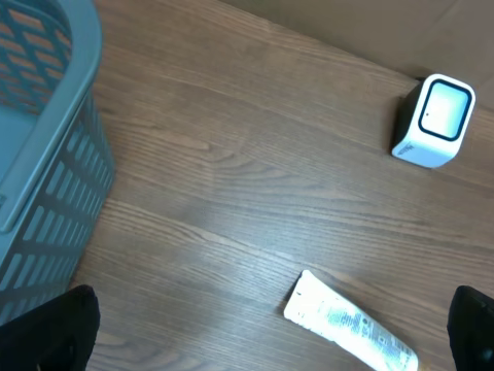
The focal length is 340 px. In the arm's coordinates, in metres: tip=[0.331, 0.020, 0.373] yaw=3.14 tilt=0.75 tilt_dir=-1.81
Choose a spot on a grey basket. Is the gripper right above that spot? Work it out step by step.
Grey basket: at (25, 160)
Spot straight below the gripper: (206, 283)
Gap right in the image ≈ -0.121 m
Gap up in the image ≈ 0.072 m
Image right, in the arm's axes = (cos(yaw), sin(yaw)) = (cos(3.14), sin(3.14)) = (-1.000, 0.002)
Image up, in the arm's axes = (-sin(yaw), cos(yaw)) = (-0.002, -1.000)
Move = gap right × image right + gap up × image up = -0.121 × (-1.000, 0.002) + 0.072 × (-0.002, -1.000) = (0.121, -0.072) m
New position = tip + move = (0.331, 0.020) + (0.121, -0.072) = (0.452, -0.052) m
Length of the move = √(0.121² + (-0.072)²) = 0.141 m
Lined up (within 0.02 m)? 0.141 ≥ 0.02, so no
